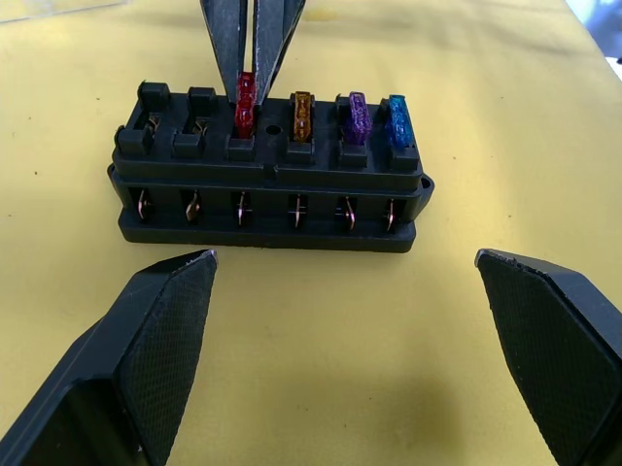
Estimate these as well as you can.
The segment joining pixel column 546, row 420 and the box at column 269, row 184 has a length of 9 cm.
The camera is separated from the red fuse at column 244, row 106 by 11 cm.
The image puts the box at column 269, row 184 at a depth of 11 cm.
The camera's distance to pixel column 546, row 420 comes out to 7 cm.
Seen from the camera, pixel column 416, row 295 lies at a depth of 12 cm.
